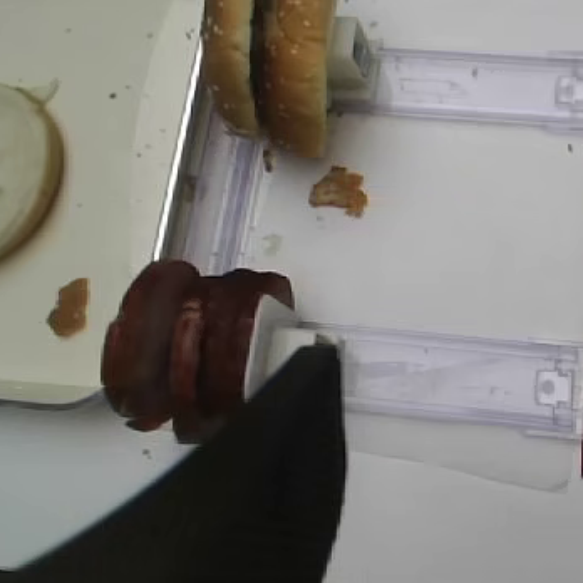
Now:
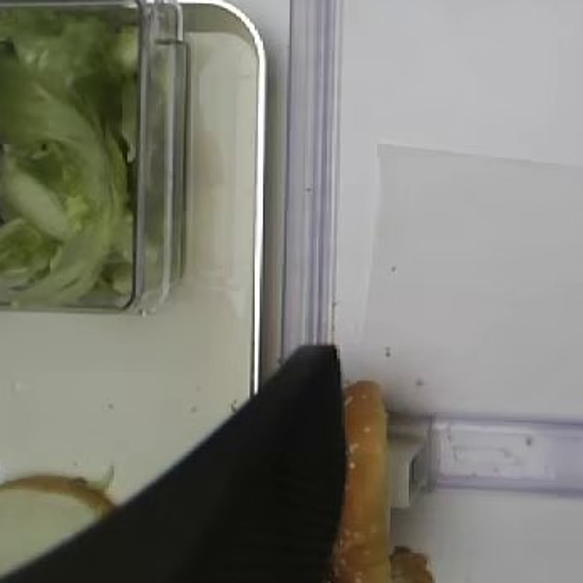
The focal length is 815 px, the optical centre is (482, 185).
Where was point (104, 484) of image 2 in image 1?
[46, 97]
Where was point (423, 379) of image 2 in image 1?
[377, 20]
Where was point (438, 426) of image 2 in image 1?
[387, 60]
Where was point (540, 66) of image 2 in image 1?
out of view
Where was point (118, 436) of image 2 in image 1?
[68, 56]
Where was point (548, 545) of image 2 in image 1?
[487, 170]
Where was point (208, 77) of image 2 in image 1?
out of view
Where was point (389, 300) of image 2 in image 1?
out of view
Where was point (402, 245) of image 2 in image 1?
out of view
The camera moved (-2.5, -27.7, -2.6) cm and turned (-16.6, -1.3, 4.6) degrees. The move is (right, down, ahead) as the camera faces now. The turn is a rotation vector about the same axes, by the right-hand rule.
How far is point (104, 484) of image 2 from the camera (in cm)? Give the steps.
In image 1: (46, 97)
Lens distortion: small
Without the rotation = (46, 97) rotated by (16.6, 1.3, -4.6) degrees = (24, -116)
Shift in y = -116 - 484 = -600 px
Pixels from centre = -116 - 185 = -301 px
Depth = (focal length × move down - pixels from centre × move ahead) / shift = (815 × (-27.7) - (-301) × (-2.6)) / (-600) = (-22575.5 - 782.6) / (-600) = -23358.1 / (-600) = 38.9 cm
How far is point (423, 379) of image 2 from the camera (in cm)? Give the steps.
In image 1: (377, 20)
Lens distortion: small
Without the rotation = (377, 20) rotated by (16.6, 1.3, -4.6) degrees = (361, -238)
Shift in y = -238 - 379 = -617 px
Pixels from centre = -238 - 185 = -423 px
Depth = (focal length × move down - pixels from centre × move ahead) / shift = (815 × (-27.7) - (-423) × (-2.6)) / (-617) = (-22575.5 - 1099.8) / (-617) = -23675.3 / (-617) = 38.4 cm
